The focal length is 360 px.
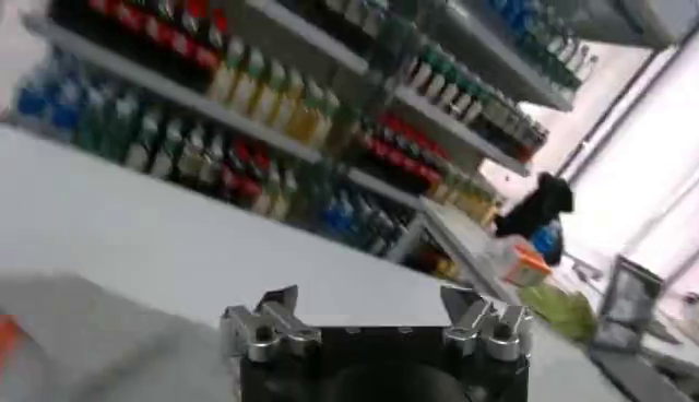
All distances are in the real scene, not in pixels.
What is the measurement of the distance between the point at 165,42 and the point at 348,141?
0.62m

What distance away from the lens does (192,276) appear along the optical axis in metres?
0.37

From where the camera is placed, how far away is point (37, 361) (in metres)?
0.23

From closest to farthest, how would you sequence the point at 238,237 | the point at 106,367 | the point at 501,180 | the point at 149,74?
1. the point at 106,367
2. the point at 238,237
3. the point at 149,74
4. the point at 501,180

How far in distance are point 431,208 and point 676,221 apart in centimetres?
277.9

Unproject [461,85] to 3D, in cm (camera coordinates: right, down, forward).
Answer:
(44.0, -47.6, 142.7)

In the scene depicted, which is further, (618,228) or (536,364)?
(618,228)

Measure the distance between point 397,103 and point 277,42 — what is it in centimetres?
56.8

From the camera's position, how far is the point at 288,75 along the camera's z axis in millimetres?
1222

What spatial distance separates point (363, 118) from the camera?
1.20m

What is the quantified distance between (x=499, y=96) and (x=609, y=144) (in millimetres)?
2006

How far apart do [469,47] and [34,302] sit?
1.57 m

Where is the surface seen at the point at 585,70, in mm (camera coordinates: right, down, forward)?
(1061, -609, 1609)

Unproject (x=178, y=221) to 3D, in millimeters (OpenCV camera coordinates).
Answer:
(-209, 19, 437)

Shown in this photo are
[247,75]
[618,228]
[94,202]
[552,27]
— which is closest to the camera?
[94,202]

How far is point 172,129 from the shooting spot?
46.75 inches

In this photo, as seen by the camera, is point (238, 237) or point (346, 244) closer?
point (238, 237)

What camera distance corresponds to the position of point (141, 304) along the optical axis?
0.31 m

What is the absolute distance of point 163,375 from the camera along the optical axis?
26.9cm

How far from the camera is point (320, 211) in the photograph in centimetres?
134.3

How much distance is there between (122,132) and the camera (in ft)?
3.63

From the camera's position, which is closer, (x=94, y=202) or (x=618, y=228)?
(x=94, y=202)

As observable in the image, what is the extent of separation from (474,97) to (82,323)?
4.925ft
